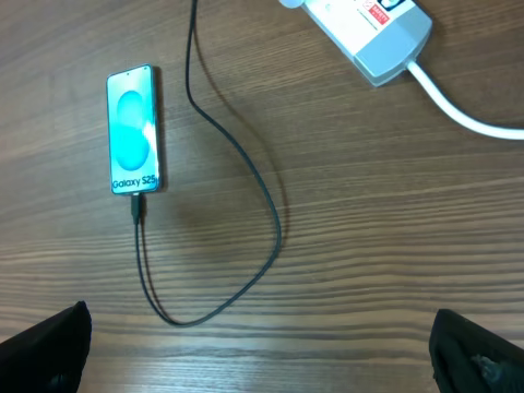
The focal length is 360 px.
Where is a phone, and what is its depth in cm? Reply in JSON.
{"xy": [131, 110], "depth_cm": 41.2}
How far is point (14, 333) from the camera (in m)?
0.48
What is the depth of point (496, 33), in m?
0.29
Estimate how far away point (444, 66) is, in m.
0.30
